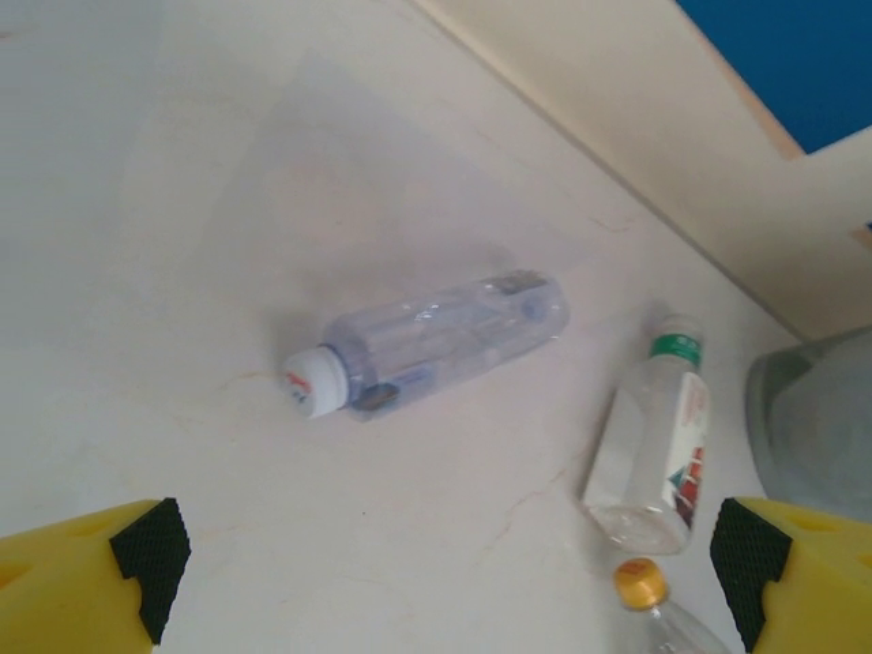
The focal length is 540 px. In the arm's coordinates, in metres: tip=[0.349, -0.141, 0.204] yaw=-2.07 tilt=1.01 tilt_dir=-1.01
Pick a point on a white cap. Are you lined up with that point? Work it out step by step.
White cap: pixel (318, 382)
Spot straight below the gripper: (187, 536)
Error right in the picture ≈ 0.035 m
Error up in the picture ≈ 0.065 m
Picture right, in the arm's axes = (cos(yaw), sin(yaw)) = (cos(-2.07), sin(-2.07)) = (-0.479, -0.878)
Picture up, in the arm's axes = (-sin(yaw), cos(yaw)) = (0.878, -0.479)
Move = error right × picture right + error up × picture up = 0.035 × (-0.479, -0.878) + 0.065 × (0.878, -0.479) = (0.040, -0.062) m
New position = tip + move = (0.349, -0.141) + (0.040, -0.062) = (0.389, -0.203) m
Distance to move = √(0.040² + (-0.062)²) = 0.074 m
Lined up (within 0.02 m)? 0.074 ≥ 0.02, so no
